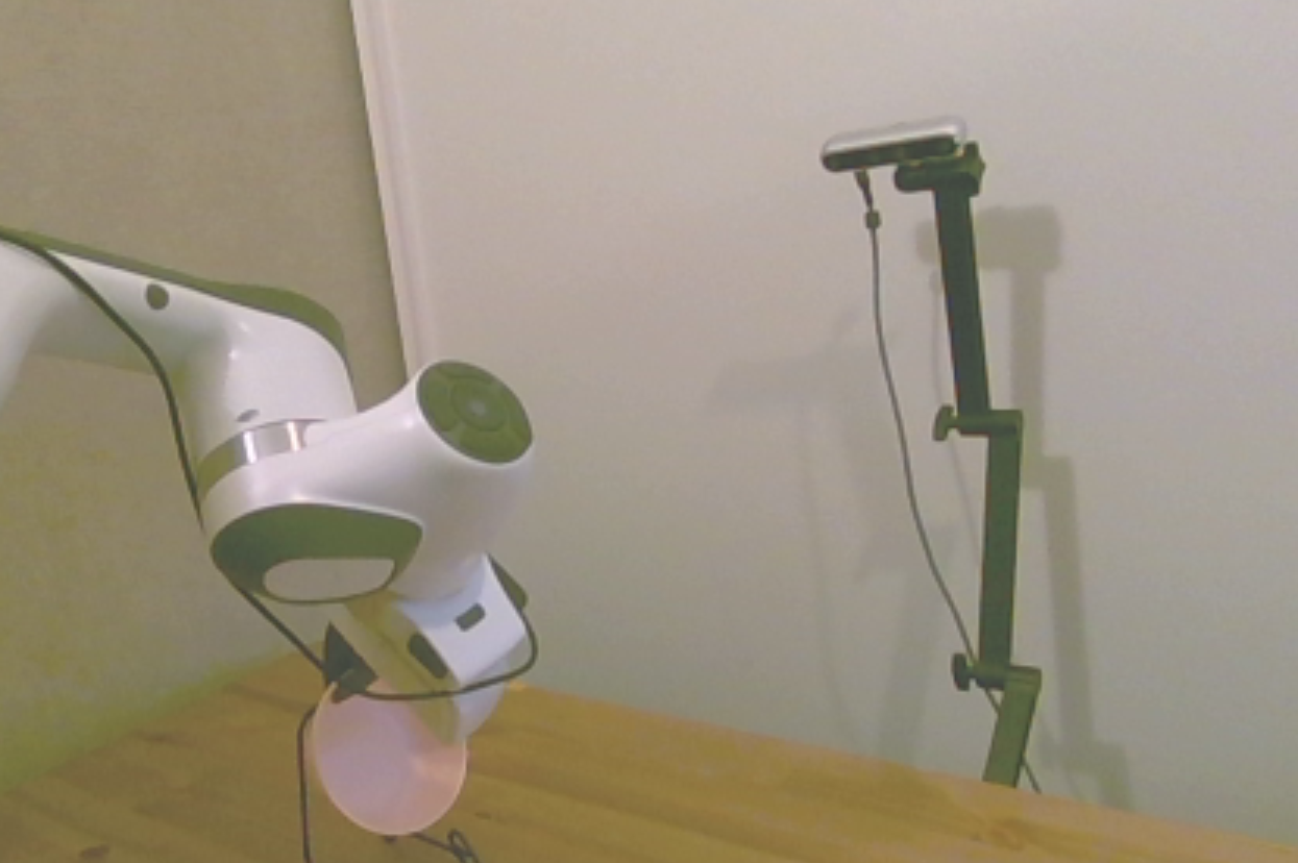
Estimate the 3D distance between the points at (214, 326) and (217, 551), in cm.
12.3
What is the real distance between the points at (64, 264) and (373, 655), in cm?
33.7
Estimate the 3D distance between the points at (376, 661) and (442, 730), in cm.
6.4
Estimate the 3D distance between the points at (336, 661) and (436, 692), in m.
0.12
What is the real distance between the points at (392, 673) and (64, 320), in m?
0.32
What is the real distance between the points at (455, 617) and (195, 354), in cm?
21.7
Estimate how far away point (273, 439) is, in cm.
63.0
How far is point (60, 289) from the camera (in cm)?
57.4
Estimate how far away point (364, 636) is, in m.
0.81
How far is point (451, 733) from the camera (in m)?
0.78
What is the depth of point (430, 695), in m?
0.79
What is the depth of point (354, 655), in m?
0.85
